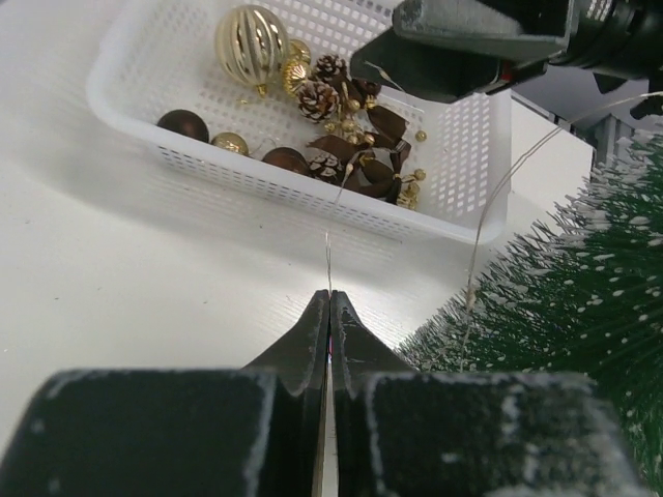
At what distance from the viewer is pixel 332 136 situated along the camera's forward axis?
1.353 feet

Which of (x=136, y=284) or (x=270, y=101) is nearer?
(x=136, y=284)

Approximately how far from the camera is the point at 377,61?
251 mm

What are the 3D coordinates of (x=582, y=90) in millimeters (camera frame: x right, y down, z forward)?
(376, -244, 608)

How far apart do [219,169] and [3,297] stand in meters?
0.195

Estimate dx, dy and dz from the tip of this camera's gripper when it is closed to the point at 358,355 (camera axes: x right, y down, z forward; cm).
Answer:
(0.7, 0.5, -6.3)

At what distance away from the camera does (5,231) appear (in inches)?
13.02

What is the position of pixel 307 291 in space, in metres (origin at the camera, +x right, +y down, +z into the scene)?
(-0.027, 0.038, 0.386)

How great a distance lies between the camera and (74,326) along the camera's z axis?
0.320 m

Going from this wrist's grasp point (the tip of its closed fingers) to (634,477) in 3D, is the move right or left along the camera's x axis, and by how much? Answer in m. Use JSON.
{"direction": "right", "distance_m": 0.024}

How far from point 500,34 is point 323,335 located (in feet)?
0.578

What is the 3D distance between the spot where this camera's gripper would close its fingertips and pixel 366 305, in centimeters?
25.3

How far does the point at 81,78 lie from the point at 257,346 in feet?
1.046

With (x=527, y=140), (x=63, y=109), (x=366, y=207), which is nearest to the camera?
(x=366, y=207)

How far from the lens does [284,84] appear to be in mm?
436

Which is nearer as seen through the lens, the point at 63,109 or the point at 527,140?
the point at 63,109

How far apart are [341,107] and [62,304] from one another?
1.068ft

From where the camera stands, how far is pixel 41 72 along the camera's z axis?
0.390 m

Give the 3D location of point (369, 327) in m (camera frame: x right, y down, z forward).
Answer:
(0.033, 0.073, 0.391)

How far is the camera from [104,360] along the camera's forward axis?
12.49 inches

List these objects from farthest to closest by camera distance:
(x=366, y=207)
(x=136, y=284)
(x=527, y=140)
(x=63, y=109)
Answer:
(x=527, y=140) → (x=63, y=109) → (x=136, y=284) → (x=366, y=207)

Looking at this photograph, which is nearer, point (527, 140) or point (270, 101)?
point (270, 101)

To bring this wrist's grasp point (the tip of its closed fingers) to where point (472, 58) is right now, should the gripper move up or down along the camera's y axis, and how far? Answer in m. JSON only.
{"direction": "up", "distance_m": 0.142}

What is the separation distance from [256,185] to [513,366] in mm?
286

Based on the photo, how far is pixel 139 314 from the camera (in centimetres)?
33.6

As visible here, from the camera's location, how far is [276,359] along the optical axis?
8.5cm

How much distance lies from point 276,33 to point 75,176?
232 mm
